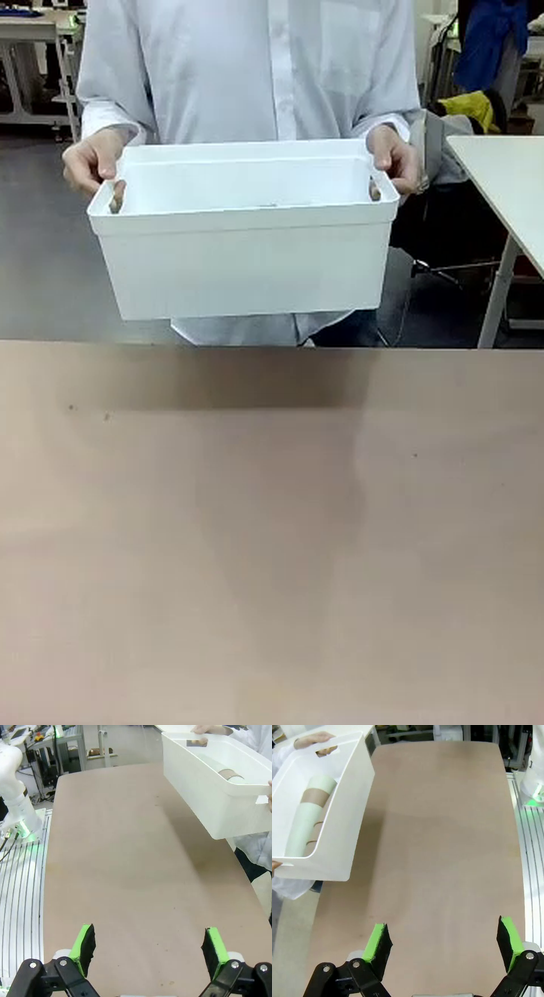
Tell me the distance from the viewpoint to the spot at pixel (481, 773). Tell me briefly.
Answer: Roughly 28.6 inches from the viewpoint.
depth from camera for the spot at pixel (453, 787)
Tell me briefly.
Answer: Depth: 28.0 inches.
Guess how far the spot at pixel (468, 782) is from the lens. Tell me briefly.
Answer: That's 28.0 inches.
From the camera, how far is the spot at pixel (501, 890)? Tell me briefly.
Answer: The depth is 20.0 inches.
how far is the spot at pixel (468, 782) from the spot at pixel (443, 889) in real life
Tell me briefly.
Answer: Just about 17.0 inches.
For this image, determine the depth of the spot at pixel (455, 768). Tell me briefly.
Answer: Looks like 30.0 inches.
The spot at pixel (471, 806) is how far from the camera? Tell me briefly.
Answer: About 25.8 inches.
